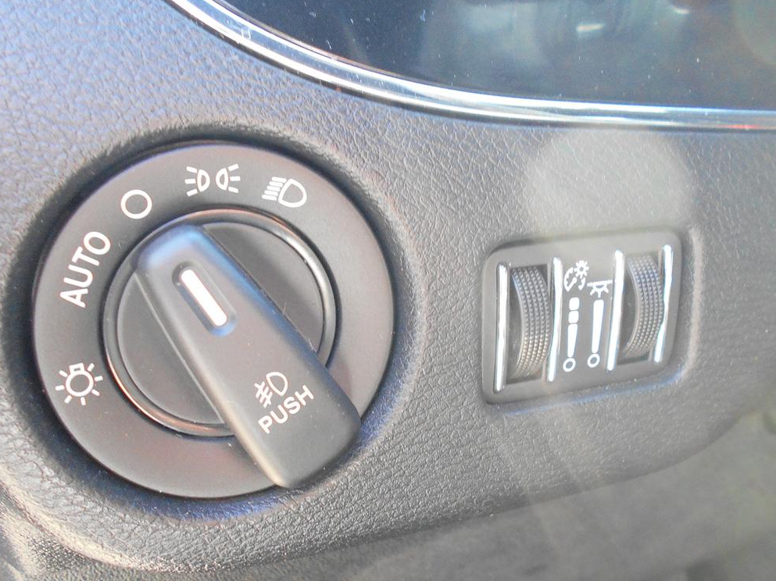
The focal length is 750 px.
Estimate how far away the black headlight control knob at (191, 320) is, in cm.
14.7
